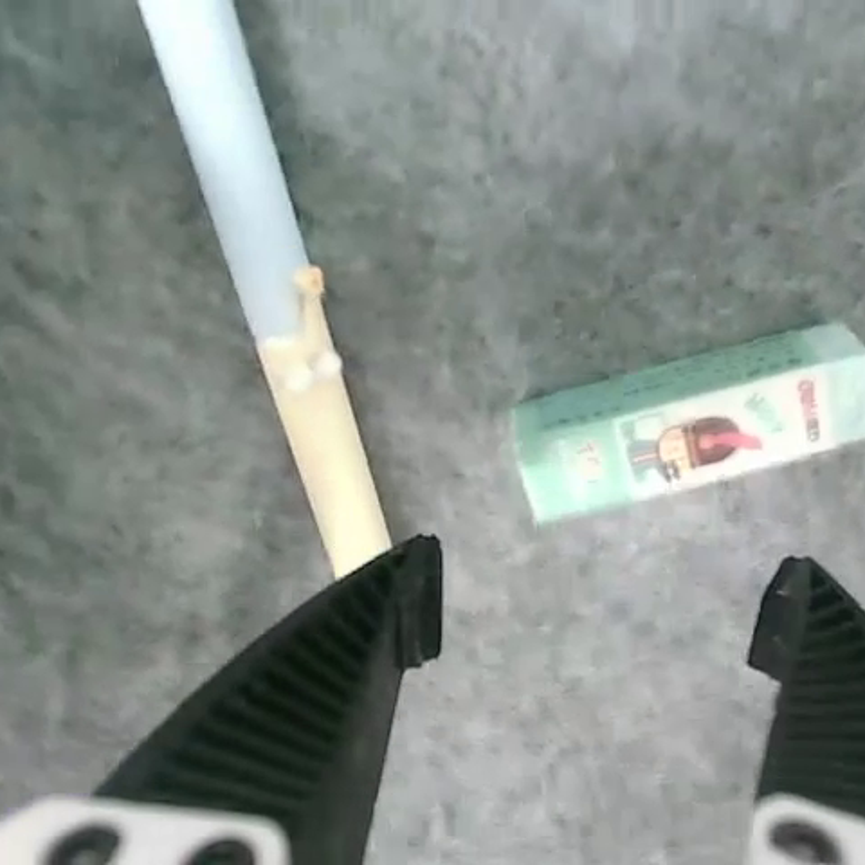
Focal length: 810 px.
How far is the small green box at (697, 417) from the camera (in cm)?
14.4
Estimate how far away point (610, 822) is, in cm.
19.6
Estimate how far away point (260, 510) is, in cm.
15.9
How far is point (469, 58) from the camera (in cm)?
12.4
